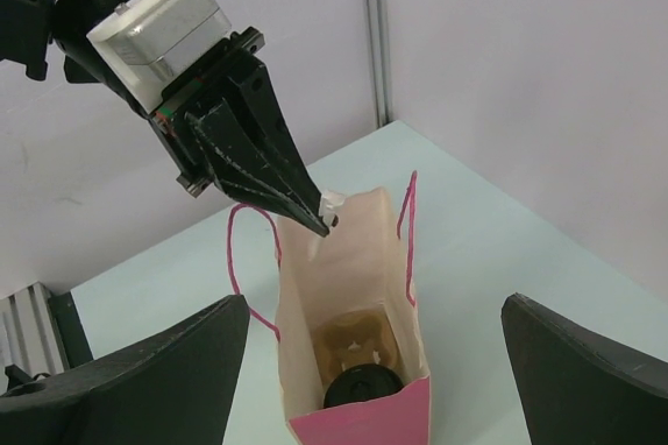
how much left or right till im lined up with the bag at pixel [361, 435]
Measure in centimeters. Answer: 1.2 cm left
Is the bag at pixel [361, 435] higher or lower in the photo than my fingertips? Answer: lower
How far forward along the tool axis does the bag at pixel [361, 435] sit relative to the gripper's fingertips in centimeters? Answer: 3.7 cm
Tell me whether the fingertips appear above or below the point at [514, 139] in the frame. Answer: below
